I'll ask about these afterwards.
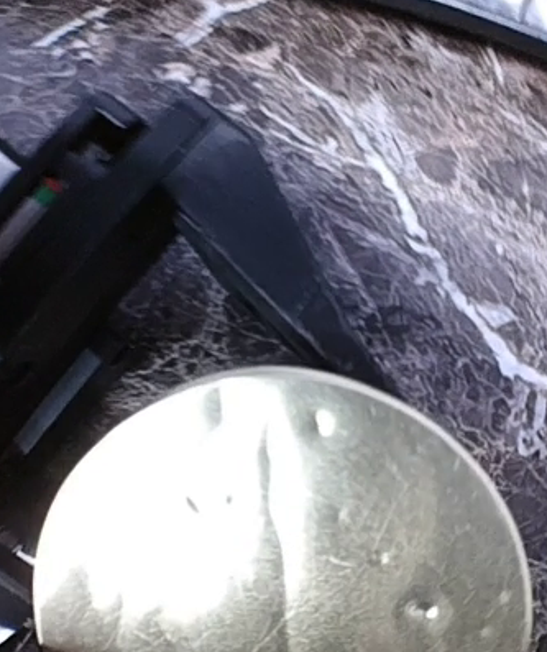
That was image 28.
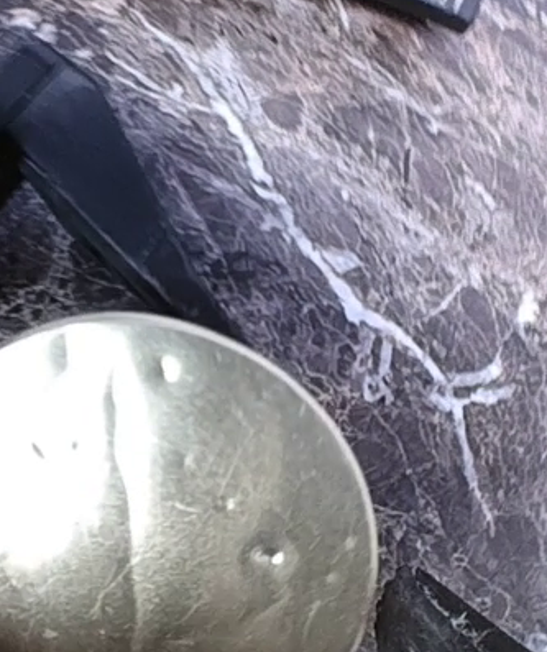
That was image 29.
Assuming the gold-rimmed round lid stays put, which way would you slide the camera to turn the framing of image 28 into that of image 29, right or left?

Right.

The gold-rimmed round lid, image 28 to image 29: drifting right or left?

Left.

